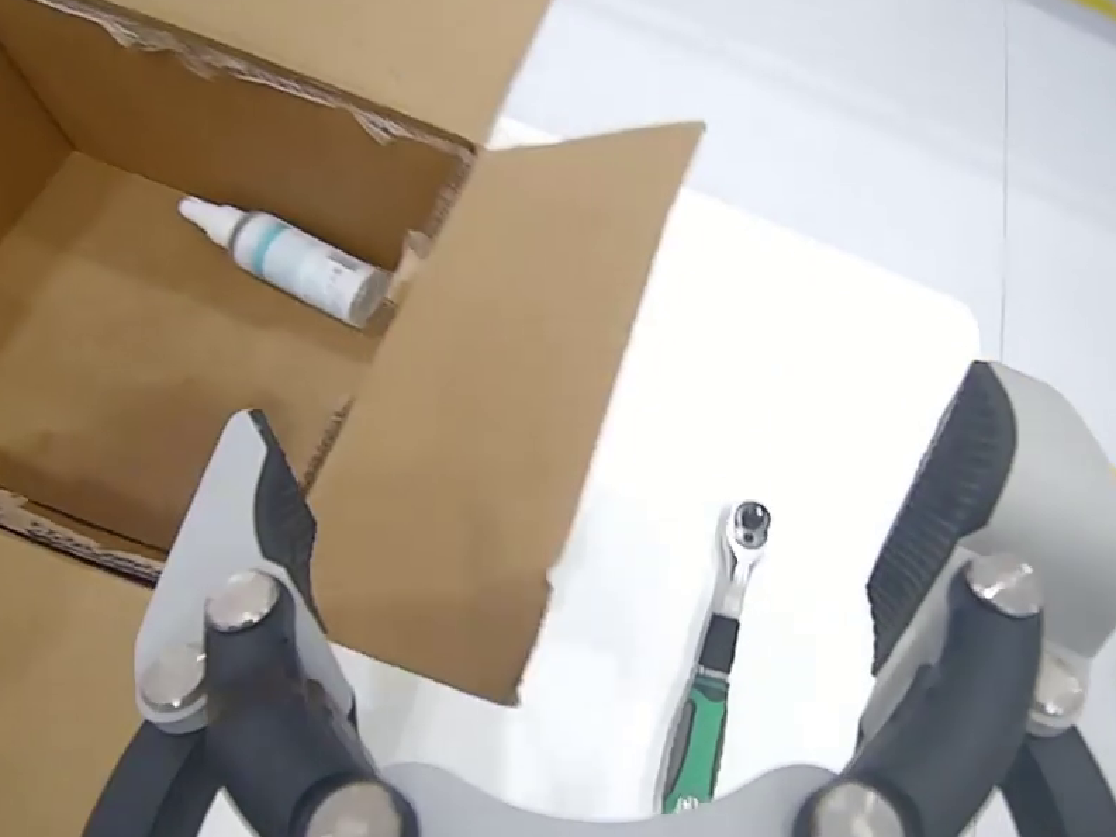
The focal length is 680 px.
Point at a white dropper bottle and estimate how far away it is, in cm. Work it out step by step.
Pixel: (268, 246)
Edges: (179, 204), (379, 304)
Apparent size = √((379 - 179)² + (304 - 204)²) = 224 px
Actual size ≈ 14.2 cm
Depth = focal length × actual size / apparent size = 680 × 14.2 / 224 = 43.1 cm
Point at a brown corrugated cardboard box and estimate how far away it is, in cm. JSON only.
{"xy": [4, 359], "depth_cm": 38.8}
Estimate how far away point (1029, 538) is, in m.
0.077
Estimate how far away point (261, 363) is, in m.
0.421
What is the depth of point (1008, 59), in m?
1.802
